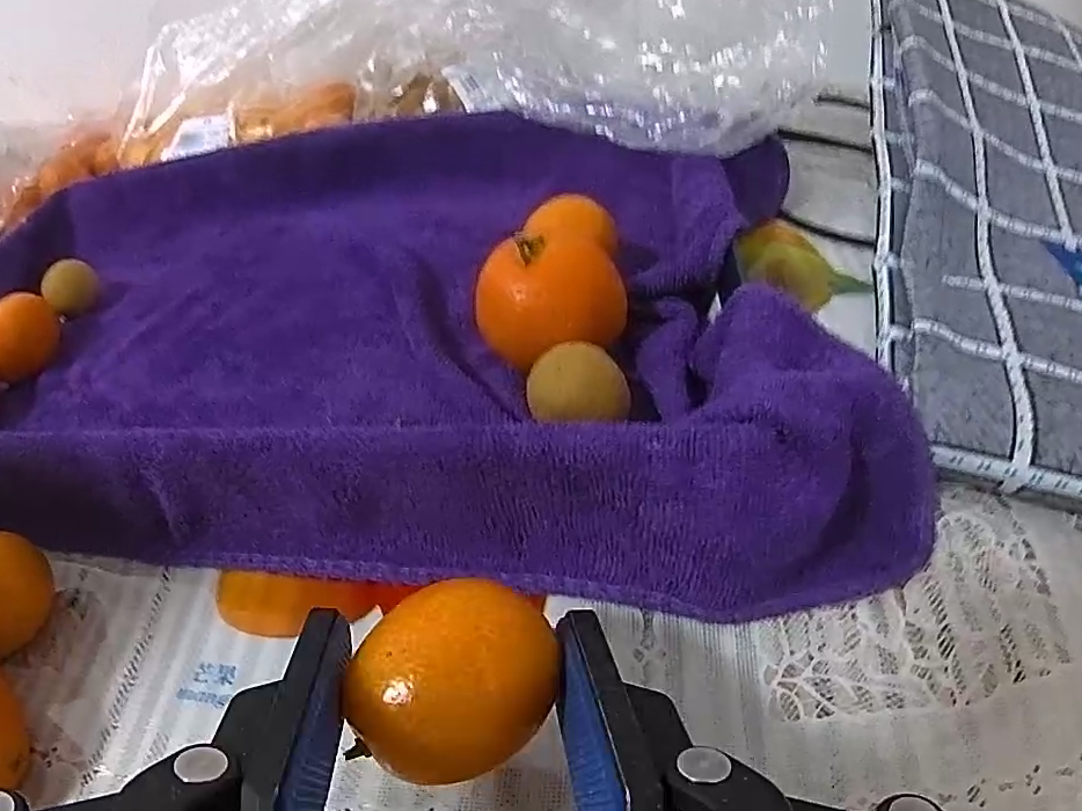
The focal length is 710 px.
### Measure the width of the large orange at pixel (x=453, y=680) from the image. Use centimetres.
3.6

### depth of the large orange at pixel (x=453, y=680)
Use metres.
0.102

